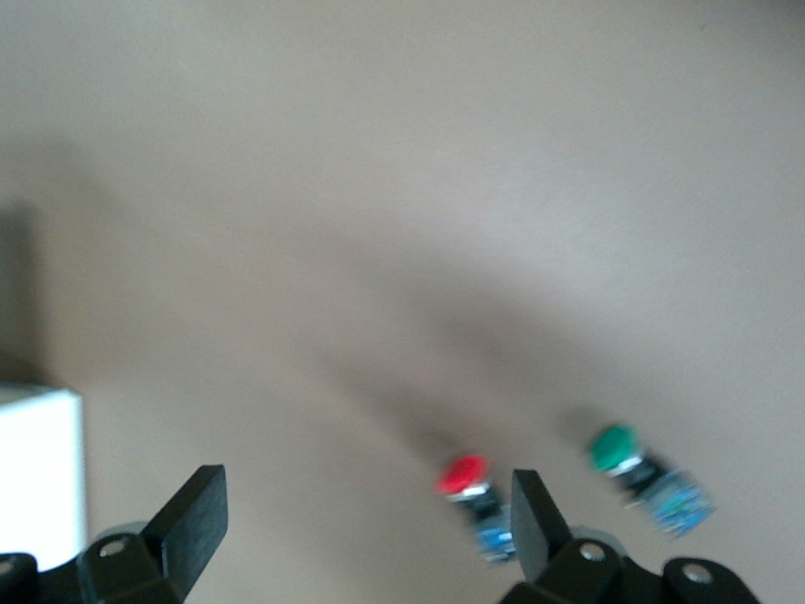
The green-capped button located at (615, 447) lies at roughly 346 mm from the camera.
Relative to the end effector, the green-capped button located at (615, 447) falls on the right.
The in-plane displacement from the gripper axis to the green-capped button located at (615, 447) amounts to 163 mm right and 64 mm down.
